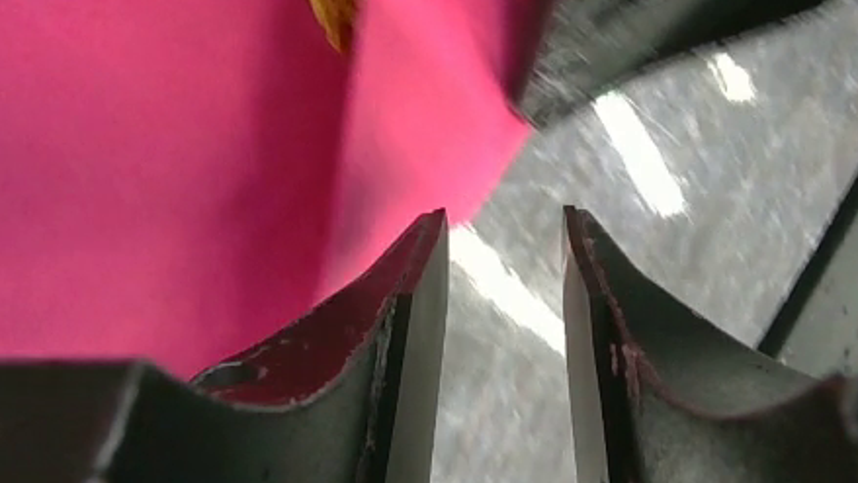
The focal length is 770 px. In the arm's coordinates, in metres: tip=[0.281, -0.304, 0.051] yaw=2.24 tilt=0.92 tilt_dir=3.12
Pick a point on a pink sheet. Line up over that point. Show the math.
Pink sheet: pixel (133, 159)
Going straight down, the gripper lands at: (396, 186)
Offset right in the picture ≈ -0.055 m
Offset up in the picture ≈ 0.016 m
Picture right, in the arm's axes = (cos(yaw), sin(yaw)) = (cos(2.24), sin(2.24)) = (-0.620, 0.784)
Picture up, in the arm's axes = (-sin(yaw), cos(yaw)) = (-0.784, -0.620)
Move = offset right × picture right + offset up × picture up = -0.055 × (-0.620, 0.784) + 0.016 × (-0.784, -0.620) = (0.022, -0.053) m
New position = tip + move = (0.281, -0.304) + (0.022, -0.053) = (0.303, -0.357) m
Distance to move = √(0.022² + (-0.053)²) = 0.057 m
Lined up before the move (within 0.02 m)? 0.057 ≥ 0.02, so no
